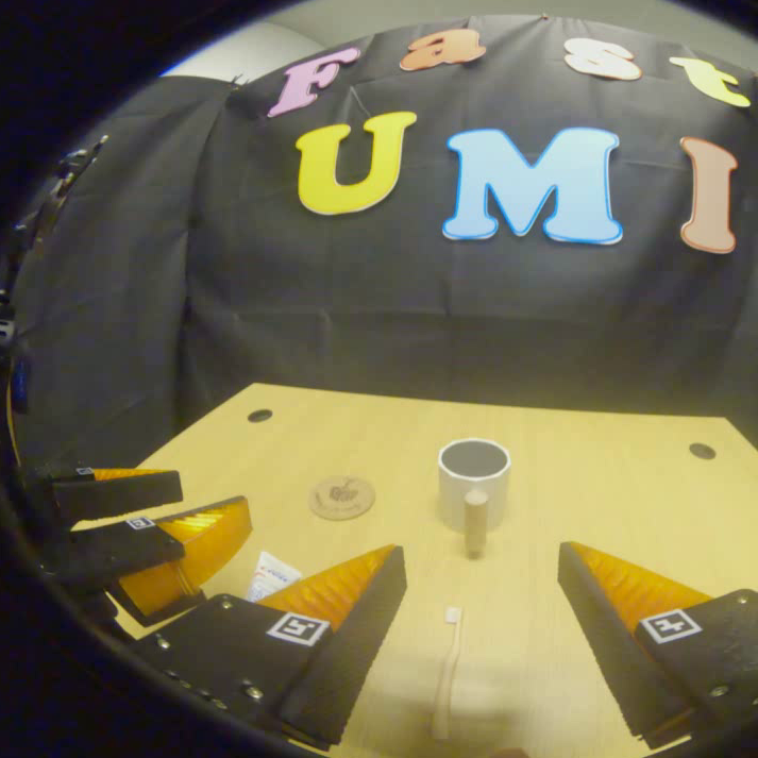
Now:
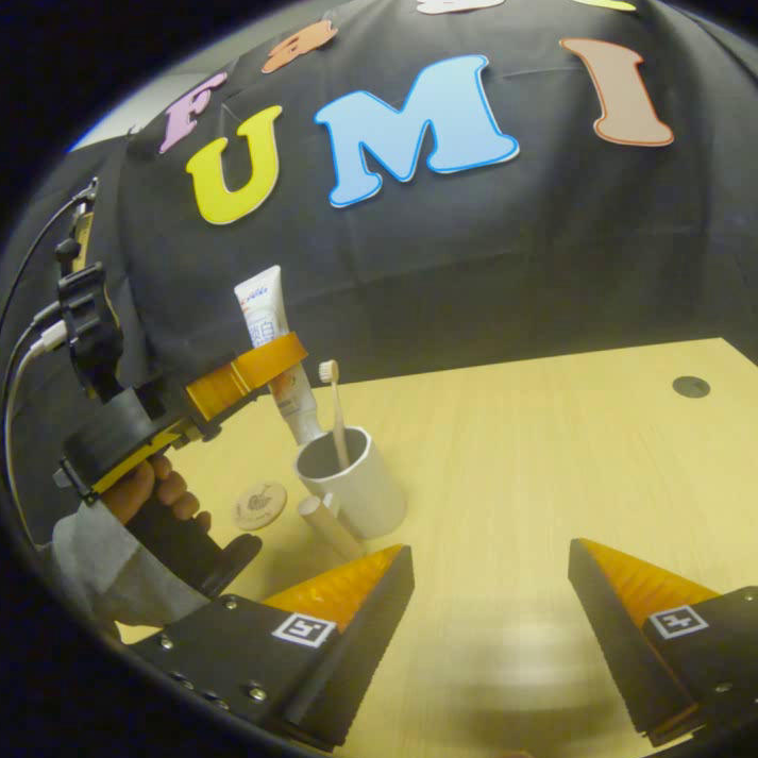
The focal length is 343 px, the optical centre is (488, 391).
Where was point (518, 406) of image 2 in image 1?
[577, 445]
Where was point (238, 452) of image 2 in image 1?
[305, 441]
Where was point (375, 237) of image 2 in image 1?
[477, 277]
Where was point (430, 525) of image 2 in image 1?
[524, 525]
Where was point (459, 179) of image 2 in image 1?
[566, 247]
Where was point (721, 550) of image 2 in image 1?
[729, 554]
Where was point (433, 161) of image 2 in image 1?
[548, 225]
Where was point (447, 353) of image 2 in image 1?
[507, 391]
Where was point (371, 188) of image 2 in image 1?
[486, 231]
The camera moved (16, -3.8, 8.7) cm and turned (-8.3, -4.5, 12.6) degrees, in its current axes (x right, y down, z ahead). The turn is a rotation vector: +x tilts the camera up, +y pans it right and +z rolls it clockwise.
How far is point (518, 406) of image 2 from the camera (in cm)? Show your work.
Same point in image 1: (577, 445)
Lens distortion: too large to triangulate
Depth ≈ 45.3 cm
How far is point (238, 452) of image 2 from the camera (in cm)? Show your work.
Same point in image 1: (305, 441)
Lens distortion: too large to triangulate
Depth ≈ 46.0 cm
